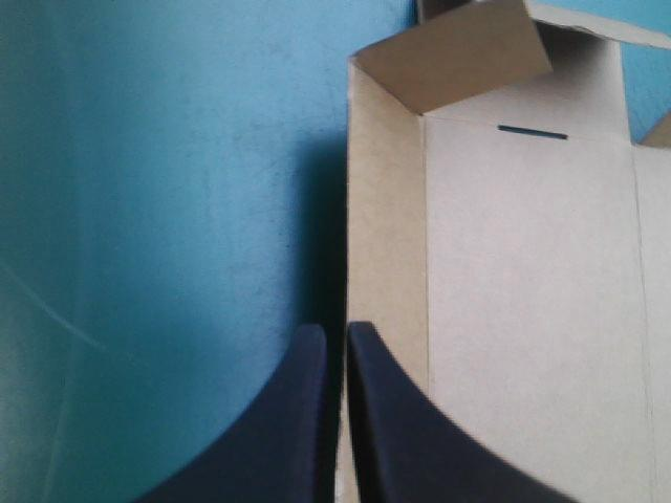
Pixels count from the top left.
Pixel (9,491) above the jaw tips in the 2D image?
No.
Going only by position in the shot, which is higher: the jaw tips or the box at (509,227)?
The box at (509,227).
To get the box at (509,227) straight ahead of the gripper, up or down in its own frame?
Down.
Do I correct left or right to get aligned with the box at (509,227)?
Right.
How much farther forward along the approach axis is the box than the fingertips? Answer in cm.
24.3 cm.
